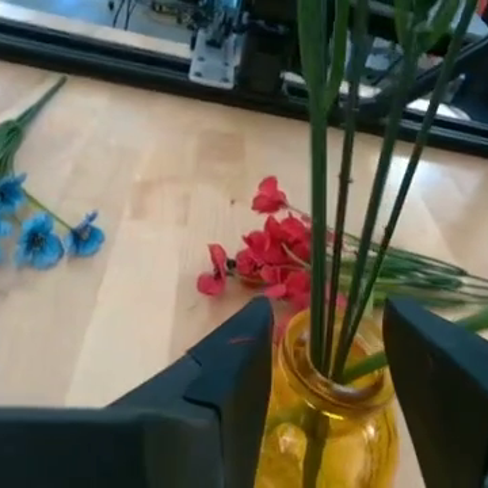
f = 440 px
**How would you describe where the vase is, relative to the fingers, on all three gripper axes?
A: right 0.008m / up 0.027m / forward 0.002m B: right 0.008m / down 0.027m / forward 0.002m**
B

